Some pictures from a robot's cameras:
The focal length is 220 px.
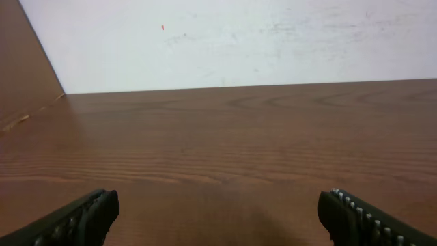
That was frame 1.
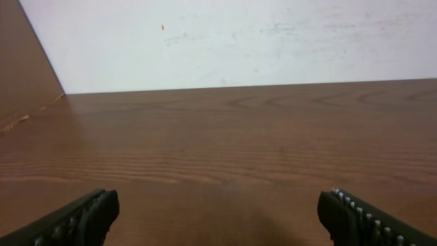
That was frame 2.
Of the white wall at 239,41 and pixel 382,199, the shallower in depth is pixel 382,199.
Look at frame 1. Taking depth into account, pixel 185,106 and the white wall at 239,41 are twenty-one centimetres apart.
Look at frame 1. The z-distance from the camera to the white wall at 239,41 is fifty-five centimetres.
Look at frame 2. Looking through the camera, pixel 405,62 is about fifty-four centimetres away.
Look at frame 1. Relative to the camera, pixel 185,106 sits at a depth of fifty-four centimetres.
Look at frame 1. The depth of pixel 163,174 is thirty-five centimetres.
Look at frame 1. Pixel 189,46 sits fifty-seven centimetres from the camera.
